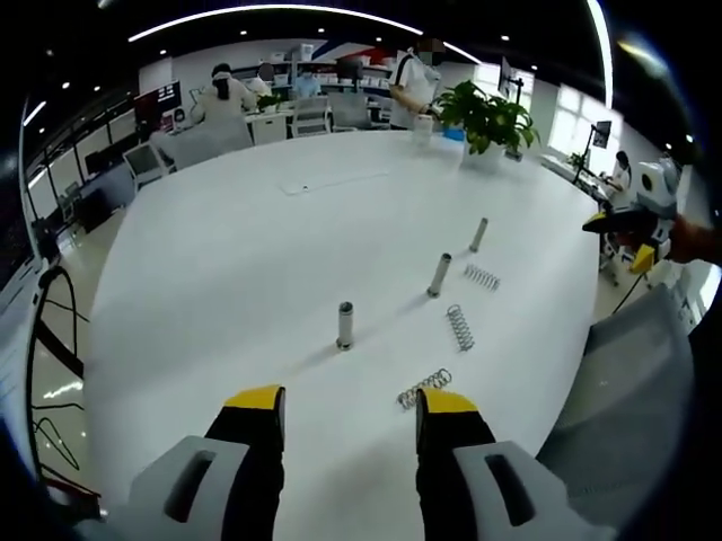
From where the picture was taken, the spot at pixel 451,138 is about 1182 millimeters away.
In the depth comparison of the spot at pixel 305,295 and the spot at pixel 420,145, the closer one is the spot at pixel 305,295.
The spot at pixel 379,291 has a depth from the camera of 280 millimeters.
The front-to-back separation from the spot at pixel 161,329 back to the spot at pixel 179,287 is 50 millimeters.
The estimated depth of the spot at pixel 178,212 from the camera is 431 millimeters.
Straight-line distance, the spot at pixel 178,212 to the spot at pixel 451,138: 1442 millimeters.
